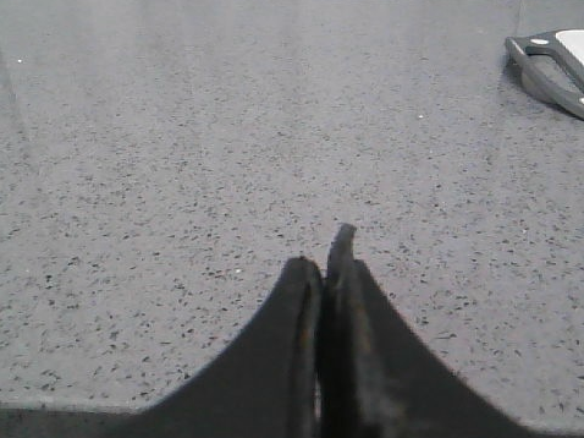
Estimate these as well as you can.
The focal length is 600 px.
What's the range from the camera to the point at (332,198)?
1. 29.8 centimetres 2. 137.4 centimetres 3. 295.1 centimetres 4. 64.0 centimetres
1.
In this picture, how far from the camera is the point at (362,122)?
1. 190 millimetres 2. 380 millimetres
2.
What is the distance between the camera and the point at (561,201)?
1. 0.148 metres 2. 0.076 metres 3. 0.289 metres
3.
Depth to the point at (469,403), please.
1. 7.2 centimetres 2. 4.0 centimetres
1.
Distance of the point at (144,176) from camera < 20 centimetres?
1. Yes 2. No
2.
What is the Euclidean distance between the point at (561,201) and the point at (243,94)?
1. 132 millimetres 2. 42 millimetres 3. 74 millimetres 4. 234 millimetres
4.
